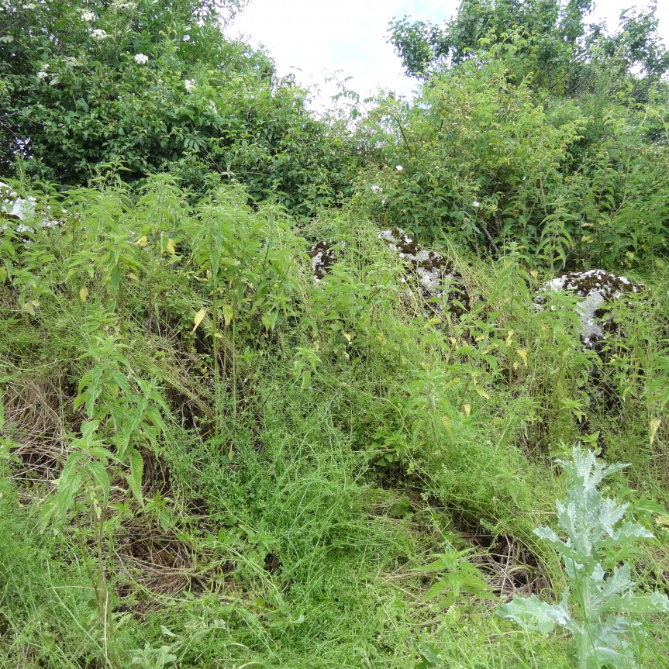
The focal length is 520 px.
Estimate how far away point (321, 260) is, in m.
3.934
